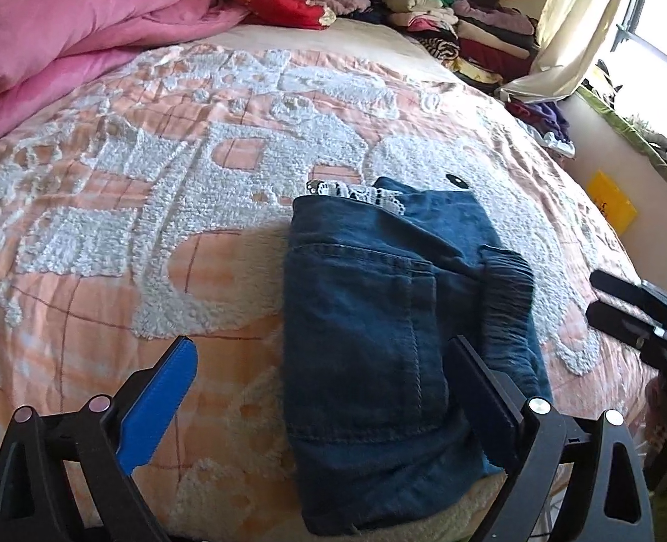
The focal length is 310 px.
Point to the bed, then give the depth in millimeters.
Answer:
(125, 216), 195 millimeters

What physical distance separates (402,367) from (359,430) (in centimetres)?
3.6

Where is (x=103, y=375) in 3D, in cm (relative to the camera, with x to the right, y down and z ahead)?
(-13.0, 6.2, 13.5)

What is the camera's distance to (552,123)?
116.4 cm

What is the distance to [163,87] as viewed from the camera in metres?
0.313

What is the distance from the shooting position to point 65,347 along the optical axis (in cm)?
13.1

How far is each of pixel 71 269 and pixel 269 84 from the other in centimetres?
37.1

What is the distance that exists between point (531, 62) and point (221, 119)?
1.970 meters

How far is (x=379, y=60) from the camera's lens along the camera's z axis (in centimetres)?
67.2

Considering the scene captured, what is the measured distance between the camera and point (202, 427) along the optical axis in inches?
5.55

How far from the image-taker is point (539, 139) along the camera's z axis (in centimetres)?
116.6

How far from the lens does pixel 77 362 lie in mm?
131

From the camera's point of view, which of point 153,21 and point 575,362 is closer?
point 575,362

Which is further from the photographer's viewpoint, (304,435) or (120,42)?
(120,42)

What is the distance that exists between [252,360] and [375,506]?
0.103 m

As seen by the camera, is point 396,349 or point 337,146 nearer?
point 396,349

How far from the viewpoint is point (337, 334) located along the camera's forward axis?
147 millimetres

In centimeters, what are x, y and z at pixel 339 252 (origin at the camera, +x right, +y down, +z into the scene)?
(0.3, -1.0, 16.5)
